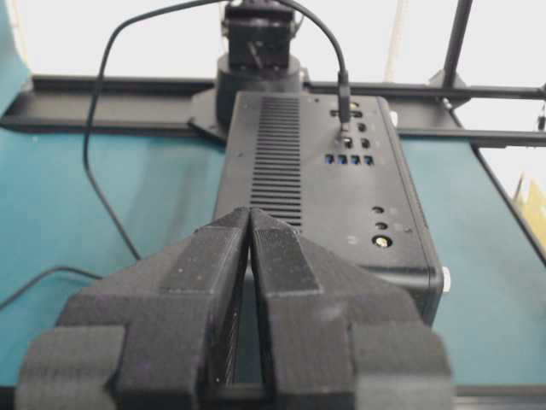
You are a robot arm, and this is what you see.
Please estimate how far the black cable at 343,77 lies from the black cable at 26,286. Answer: about 14.1 inches
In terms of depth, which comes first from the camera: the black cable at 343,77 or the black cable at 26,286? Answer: the black cable at 343,77
